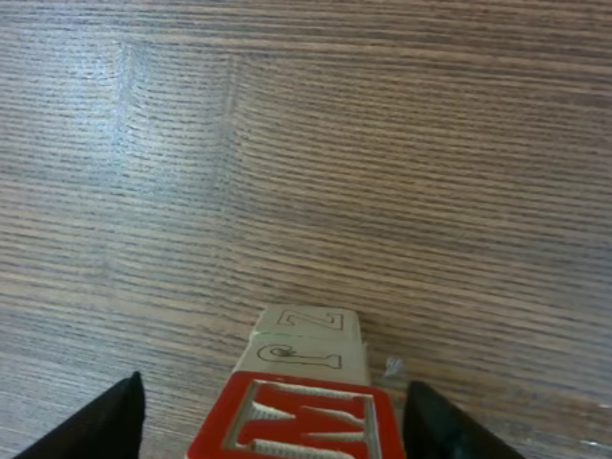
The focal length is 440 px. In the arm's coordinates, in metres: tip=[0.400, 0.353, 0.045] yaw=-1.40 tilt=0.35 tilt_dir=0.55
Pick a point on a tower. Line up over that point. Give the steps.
Tower: at (298, 384)
Spot straight below the gripper: (295, 325)
Offset right in the image ≈ 0.007 m
Offset up in the image ≈ 0.009 m (measured in the arm's xy plane; from this camera angle, the point appears below the landing spot)
Image right, in the arm's axes = (cos(yaw), sin(yaw)) = (cos(-1.40), sin(-1.40)) = (0.170, -0.985)
Image up, in the arm's axes = (-sin(yaw), cos(yaw)) = (0.985, 0.170)
Move = offset right · image right + offset up · image up = 0.007 · (0.170, -0.985) + 0.009 · (0.985, 0.170) = (0.010, -0.005) m
Target = tip + move = (0.400, 0.353) + (0.010, -0.005) = (0.410, 0.348) m
Distance to move = √(0.010² + (-0.005)²) = 0.011 m
Lined up before the move (within 0.02 m)? 0.011 < 0.02, so yes
